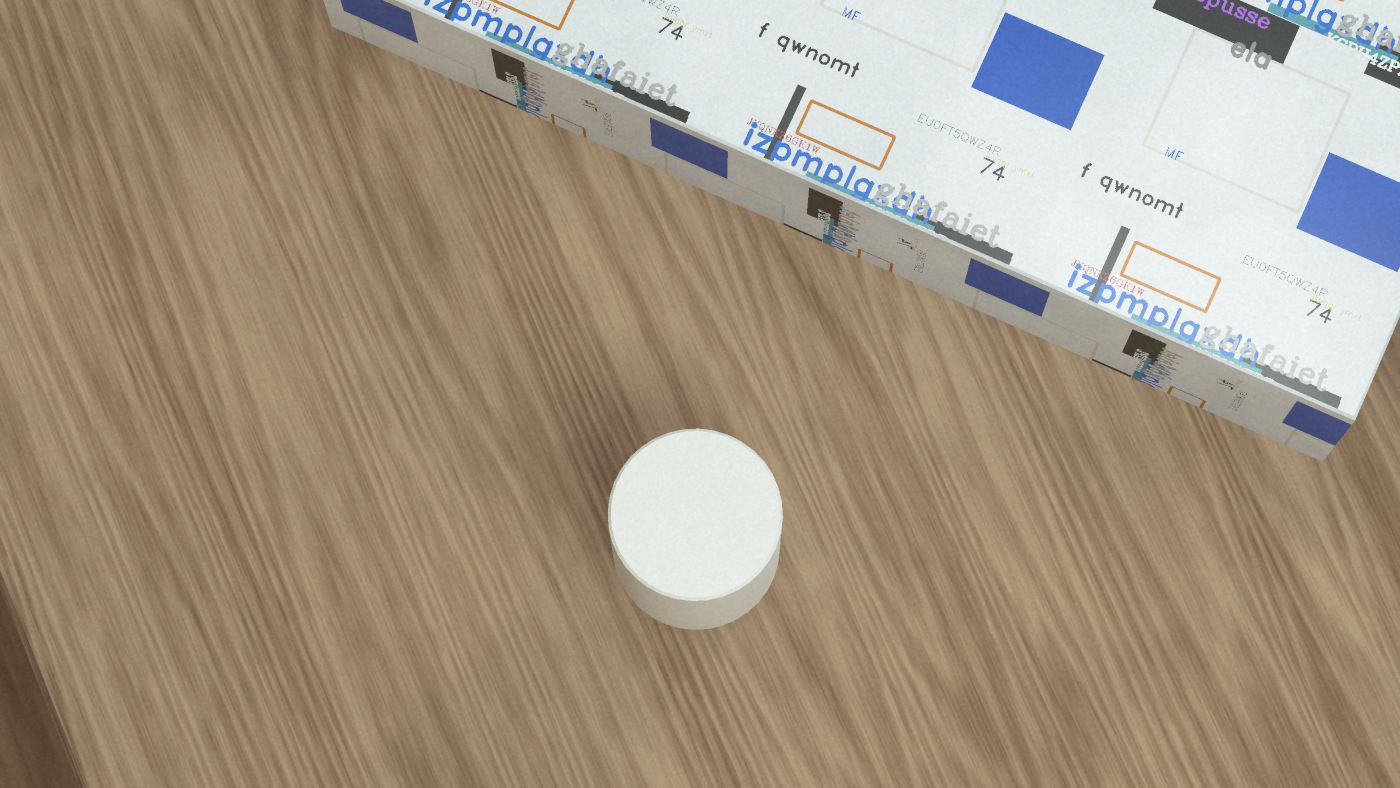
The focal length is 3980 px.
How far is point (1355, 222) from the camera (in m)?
1.024
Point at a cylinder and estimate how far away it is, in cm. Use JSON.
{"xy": [695, 528], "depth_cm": 101.4}
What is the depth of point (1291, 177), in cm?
102.7
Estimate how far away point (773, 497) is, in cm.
101.6
